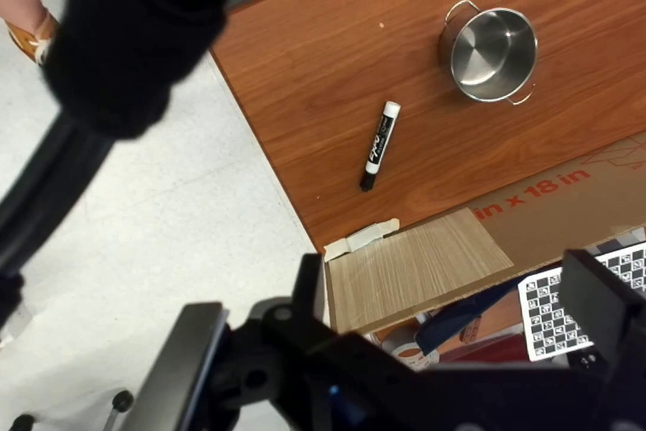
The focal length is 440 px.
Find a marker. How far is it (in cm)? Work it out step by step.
Location: (380, 143)
Opposite edges: (364, 191), (394, 102)
Apparent size = √((394 − 364)² + (191 − 102)²) = 94 px
Real size ≈ 12.4 cm
Distance = focal length × real size ÷ apparent size = 440 × 12.4 ÷ 94 = 58.0 cm
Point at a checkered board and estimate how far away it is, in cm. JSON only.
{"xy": [547, 312], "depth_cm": 68.3}
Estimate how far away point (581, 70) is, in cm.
55.5
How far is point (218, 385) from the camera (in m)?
0.089
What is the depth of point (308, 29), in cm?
49.6
